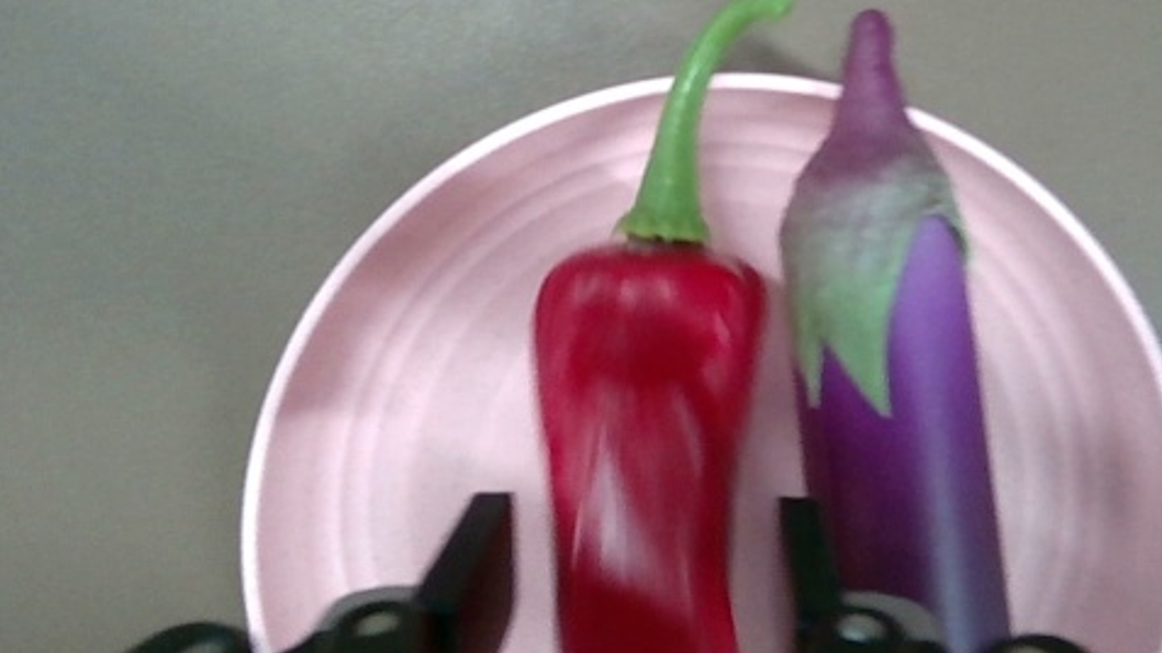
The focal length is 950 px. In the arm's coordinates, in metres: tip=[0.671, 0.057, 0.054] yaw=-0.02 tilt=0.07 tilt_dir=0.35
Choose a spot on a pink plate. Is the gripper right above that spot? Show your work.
Pink plate: pixel (398, 412)
Spot straight below the gripper: (642, 584)
Gap right in the picture ≈ -0.051 m
Gap up in the picture ≈ 0.021 m
Picture right, in the arm's axes = (cos(yaw), sin(yaw)) = (cos(-0.02), sin(-0.02)) = (1.000, -0.020)
Picture up, in the arm's axes = (-sin(yaw), cos(yaw)) = (0.020, 1.000)
Move = gap right × picture right + gap up × picture up = -0.051 × (1.000, -0.020) + 0.021 × (0.020, 1.000) = (-0.051, 0.022) m
Goal = tip + move = (0.671, 0.057) + (-0.051, 0.022) = (0.620, 0.079) m
Distance to move = √((-0.051)² + 0.022²) = 0.056 m
Lined up (within 0.02 m)? 0.056 ≥ 0.02, so no
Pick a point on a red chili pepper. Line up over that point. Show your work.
Red chili pepper: pixel (649, 327)
Spot straight below the gripper: (642, 584)
Gap right in the picture ≈ 0.003 m
Gap up in the picture ≈ 0.045 m
Picture right, in the arm's axes = (cos(yaw), sin(yaw)) = (cos(-0.02), sin(-0.02)) = (1.000, -0.020)
Picture up, in the arm's axes = (-sin(yaw), cos(yaw)) = (0.020, 1.000)
Move = gap right × picture right + gap up × picture up = 0.003 × (1.000, -0.020) + 0.045 × (0.020, 1.000) = (0.004, 0.045) m
Goal = tip + move = (0.671, 0.057) + (0.004, 0.045) = (0.675, 0.102) m
Distance to move = √(0.004² + 0.045²) = 0.045 m
Lined up before moving (within 0.02 m)? 0.045 ≥ 0.02, so no
